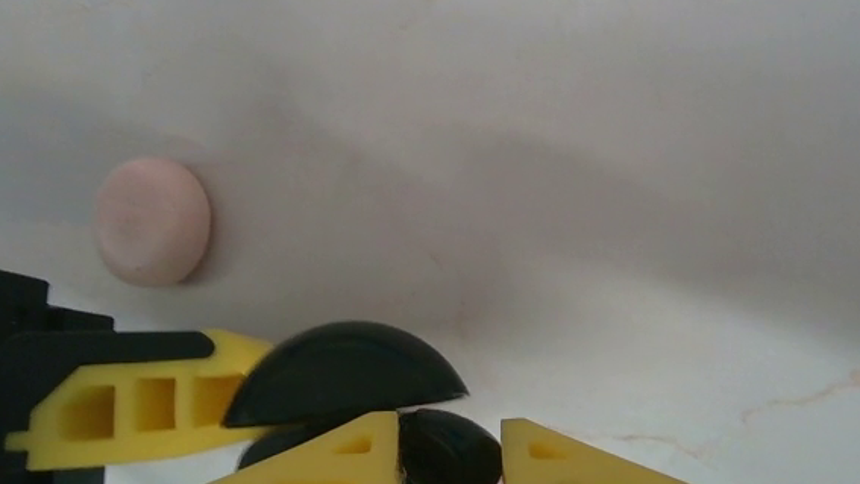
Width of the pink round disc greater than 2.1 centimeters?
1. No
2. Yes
2.
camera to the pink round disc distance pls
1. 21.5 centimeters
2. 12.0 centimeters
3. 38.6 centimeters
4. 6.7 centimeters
1.
